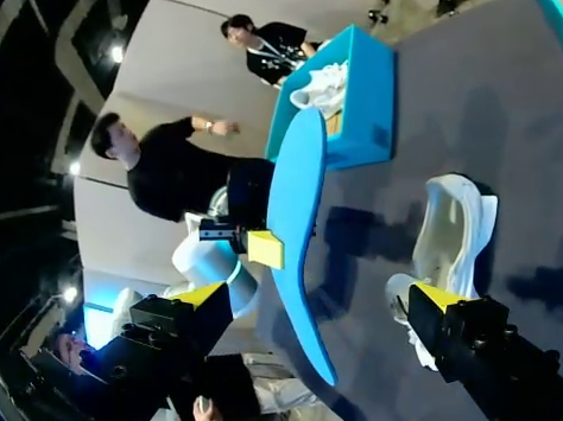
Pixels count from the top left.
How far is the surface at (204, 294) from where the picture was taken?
9.3 centimeters, roughly.

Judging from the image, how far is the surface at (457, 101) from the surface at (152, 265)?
They're about 199.9 centimeters apart.

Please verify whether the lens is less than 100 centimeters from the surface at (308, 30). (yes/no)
No

